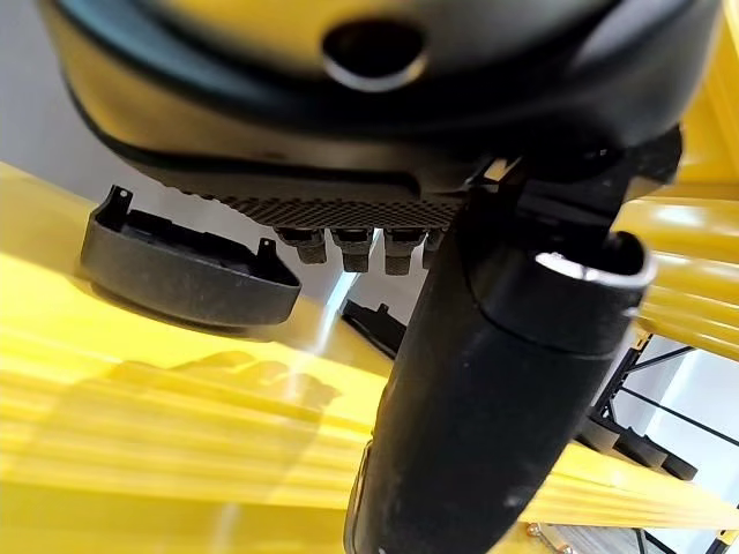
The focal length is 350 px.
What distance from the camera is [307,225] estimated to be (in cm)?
9.8

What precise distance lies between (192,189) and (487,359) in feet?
0.204

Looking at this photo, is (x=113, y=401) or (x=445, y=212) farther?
(x=113, y=401)

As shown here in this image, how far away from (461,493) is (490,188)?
0.060 meters

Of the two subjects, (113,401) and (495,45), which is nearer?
(495,45)

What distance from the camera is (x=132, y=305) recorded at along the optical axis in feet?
0.594

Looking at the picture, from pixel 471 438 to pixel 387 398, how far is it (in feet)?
0.070

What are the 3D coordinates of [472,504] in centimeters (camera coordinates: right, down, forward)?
(1.8, 4.4, 7.2)

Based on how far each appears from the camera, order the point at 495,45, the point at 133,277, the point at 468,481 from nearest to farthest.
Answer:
1. the point at 495,45
2. the point at 468,481
3. the point at 133,277

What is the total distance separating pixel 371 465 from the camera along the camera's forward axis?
8.2 centimetres

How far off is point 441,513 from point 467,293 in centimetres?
4.8

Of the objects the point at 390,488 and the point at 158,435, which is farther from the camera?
the point at 158,435

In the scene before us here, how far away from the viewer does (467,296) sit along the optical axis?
6.3 centimetres

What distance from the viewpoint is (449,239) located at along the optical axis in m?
0.068

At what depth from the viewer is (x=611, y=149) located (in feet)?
0.188

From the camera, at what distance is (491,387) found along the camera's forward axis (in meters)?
0.064

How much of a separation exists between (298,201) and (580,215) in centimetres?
5.4

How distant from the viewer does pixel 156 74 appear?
0.043m

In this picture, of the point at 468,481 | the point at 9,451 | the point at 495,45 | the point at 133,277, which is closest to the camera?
the point at 495,45

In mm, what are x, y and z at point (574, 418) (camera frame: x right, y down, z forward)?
(34, 23, 63)

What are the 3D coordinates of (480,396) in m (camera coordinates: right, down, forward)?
(0.018, 0.020, 0.065)

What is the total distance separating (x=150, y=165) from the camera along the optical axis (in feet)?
0.184
